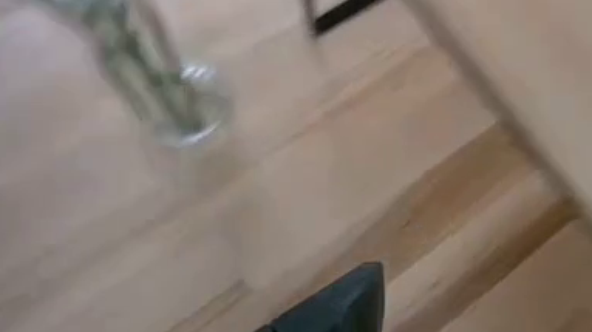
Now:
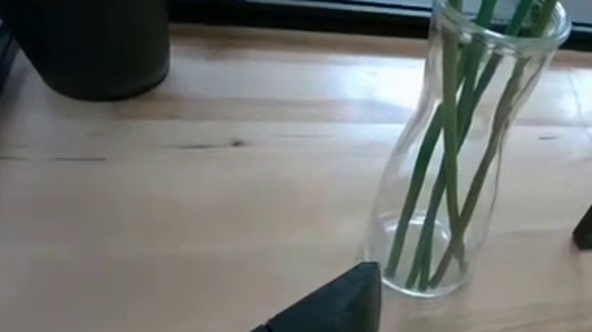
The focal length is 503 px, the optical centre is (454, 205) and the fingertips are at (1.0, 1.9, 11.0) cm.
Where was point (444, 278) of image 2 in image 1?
[207, 117]
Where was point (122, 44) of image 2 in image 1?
out of view
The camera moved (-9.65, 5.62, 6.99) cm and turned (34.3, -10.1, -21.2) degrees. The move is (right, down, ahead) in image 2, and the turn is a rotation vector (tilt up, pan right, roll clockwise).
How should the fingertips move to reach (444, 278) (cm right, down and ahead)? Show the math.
Match in image 1: (207, 117)
Lens distortion: small
Without the rotation = (207, 117) rotated by (-34.3, 10.1, 21.2) degrees = (294, 353)
Shift in x = 294 - 444 = -150 px
Pixels from centre = 294 - 454 = -160 px
Depth = (focal length * move right - pixels from centre * move ahead) / shift = (503 * (-9.65) - (-160) * 6.99) / (-150) = (-4853.95 - (-1118.4)) / (-150) = -3735.55 / (-150) = 24.9 cm
Right of the camera = (x - centre x) * depth / focal length = (444 - 454) * 24.9 / 503 = -0.5 cm
Down from the camera = (y - centre y) * depth / focal length = (278 - 205) * 24.9 / 503 = 3.6 cm
Offset = (right, down, depth) - fingertips = (-0.5, 3.6, 24.9) - (1.0, 1.9, 11.0) = (-1.5, 1.7, 13.9) cm
Would closing now pinch that exact spot? no
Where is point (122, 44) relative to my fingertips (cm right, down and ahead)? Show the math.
Match in image 1: out of view, so can't triangulate
Depth by eye ~ 25.1 cm
Right of the camera ~ -16.8 cm
Down from the camera ~ -8.2 cm
Offset = (right, down, depth) - fingertips = (-16.8, -8.2, 25.1) - (1.0, 1.9, 11.0) = (-17.8, -10.1, 14.1) cm
Would closing now pinch that exact spot? no
